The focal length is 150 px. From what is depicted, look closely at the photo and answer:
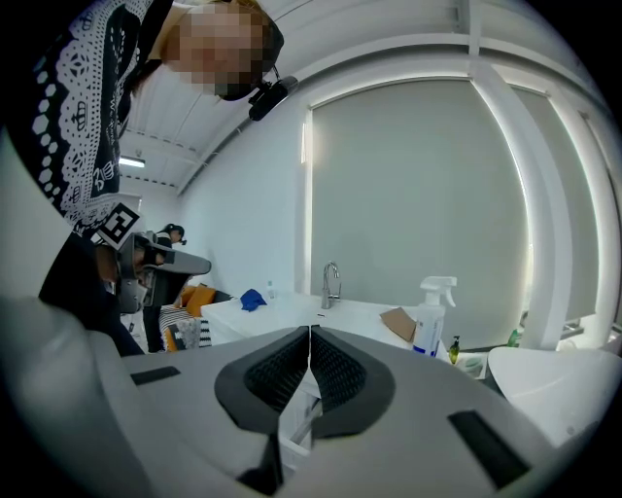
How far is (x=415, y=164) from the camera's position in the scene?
2.300 feet

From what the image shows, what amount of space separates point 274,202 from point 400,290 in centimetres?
105.2

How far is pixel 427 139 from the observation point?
2.106 feet

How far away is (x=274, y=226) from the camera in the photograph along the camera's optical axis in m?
1.049

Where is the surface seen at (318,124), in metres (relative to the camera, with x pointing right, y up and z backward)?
(0.067, 1.174, -1.058)

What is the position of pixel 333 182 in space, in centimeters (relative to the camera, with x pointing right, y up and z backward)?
(16.7, 52.5, -98.5)

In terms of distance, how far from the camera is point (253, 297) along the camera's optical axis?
79.0 cm

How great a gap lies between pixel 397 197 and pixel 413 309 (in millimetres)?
635

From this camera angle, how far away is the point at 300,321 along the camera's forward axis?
25.23 inches

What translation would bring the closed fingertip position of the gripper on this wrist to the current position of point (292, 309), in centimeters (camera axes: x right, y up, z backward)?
(-9.7, -25.2, -66.2)

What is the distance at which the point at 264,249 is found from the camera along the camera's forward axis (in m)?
1.095

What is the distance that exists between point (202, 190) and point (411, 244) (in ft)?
9.189

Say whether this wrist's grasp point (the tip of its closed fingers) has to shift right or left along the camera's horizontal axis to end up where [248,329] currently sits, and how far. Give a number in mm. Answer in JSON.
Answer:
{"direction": "left", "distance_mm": 246}

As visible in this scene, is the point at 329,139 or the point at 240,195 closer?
the point at 329,139

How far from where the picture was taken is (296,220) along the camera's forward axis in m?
0.959

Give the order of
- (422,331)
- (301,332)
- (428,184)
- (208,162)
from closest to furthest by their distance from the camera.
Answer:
(301,332)
(422,331)
(428,184)
(208,162)

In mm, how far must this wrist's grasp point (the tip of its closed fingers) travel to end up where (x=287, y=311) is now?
691

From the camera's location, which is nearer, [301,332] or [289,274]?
[301,332]

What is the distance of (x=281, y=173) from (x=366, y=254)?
2.876 ft

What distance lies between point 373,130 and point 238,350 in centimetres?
130.9

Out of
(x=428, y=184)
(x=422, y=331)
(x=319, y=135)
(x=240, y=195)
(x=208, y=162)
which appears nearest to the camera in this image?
(x=422, y=331)

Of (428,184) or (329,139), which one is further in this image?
(329,139)

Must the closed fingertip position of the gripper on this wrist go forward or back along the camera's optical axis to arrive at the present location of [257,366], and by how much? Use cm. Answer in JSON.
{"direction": "back", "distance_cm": 4.3}

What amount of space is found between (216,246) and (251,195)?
798 mm

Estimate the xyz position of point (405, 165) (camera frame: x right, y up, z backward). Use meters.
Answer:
(0.595, 0.557, -0.733)

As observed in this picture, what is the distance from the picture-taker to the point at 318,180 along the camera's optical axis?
3.456 ft

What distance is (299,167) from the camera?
0.982m
